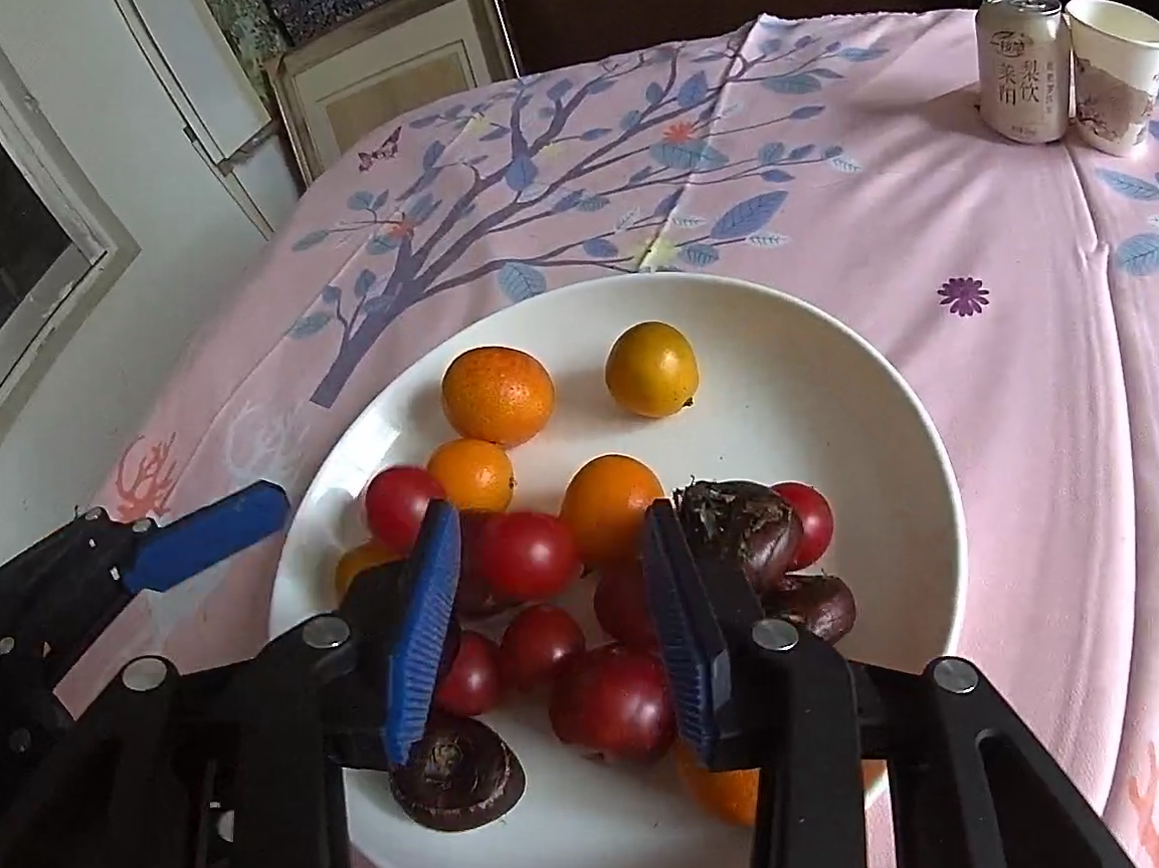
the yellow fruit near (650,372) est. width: 0.036 metres
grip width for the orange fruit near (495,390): 0.046 metres
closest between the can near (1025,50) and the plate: the plate
